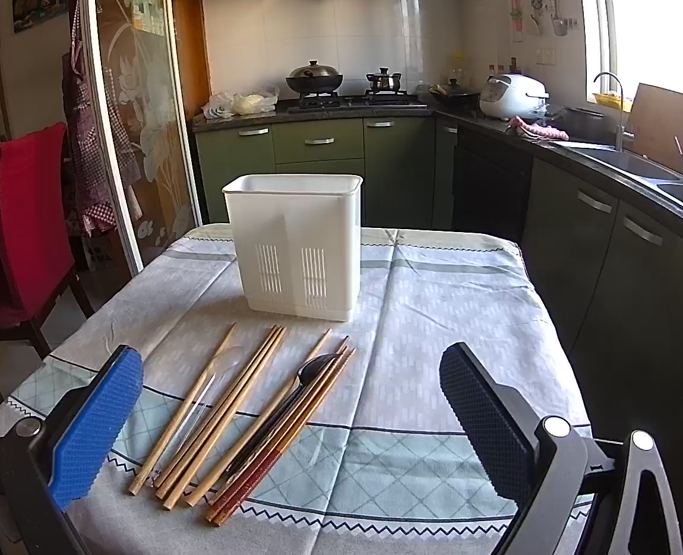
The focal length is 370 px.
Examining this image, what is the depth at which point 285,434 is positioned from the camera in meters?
0.289

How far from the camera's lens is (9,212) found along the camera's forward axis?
710 millimetres

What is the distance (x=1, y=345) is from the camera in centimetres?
126.7

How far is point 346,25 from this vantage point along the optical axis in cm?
192.2

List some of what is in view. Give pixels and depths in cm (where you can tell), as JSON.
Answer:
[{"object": "dark spoon", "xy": [311, 375], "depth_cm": 34.5}, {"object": "clear plastic spoon", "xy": [195, 408]}]

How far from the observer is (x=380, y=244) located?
1.947 ft

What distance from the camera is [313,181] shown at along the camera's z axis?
39.7cm

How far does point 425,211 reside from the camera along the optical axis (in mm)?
2066

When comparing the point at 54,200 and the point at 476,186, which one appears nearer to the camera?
the point at 54,200

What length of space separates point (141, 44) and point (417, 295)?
1341mm

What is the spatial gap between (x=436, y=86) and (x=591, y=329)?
1.530m

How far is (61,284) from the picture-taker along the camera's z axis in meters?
1.084

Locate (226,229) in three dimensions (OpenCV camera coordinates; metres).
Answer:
(-0.218, -0.091, 0.671)

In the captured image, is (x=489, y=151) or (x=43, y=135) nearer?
(x=43, y=135)

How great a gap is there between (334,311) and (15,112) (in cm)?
311.0

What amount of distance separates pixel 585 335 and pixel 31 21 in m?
3.564

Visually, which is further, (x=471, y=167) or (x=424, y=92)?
(x=424, y=92)

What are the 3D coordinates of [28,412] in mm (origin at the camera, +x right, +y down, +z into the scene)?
(-329, 159, 269)
